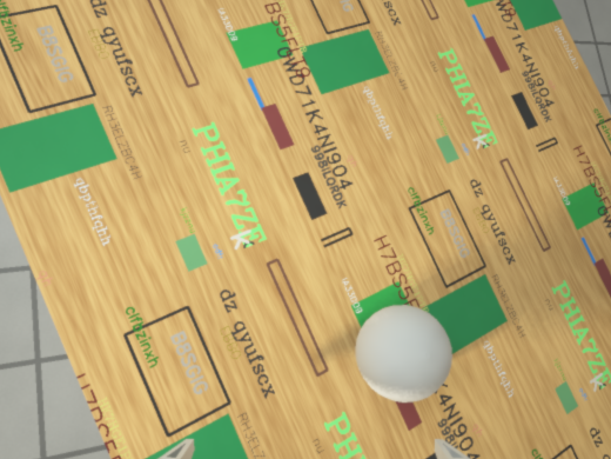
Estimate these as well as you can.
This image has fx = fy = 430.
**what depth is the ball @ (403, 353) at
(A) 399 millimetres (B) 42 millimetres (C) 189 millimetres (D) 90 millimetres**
C

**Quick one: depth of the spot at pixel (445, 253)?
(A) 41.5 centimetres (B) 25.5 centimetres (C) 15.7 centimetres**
B

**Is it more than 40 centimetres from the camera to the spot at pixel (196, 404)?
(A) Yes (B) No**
B

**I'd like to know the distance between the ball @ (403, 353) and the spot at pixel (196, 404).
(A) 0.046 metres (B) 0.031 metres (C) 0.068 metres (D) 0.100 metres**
D

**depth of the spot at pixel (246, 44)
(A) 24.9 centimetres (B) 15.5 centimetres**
A

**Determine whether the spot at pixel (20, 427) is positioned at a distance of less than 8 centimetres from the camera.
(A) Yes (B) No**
B

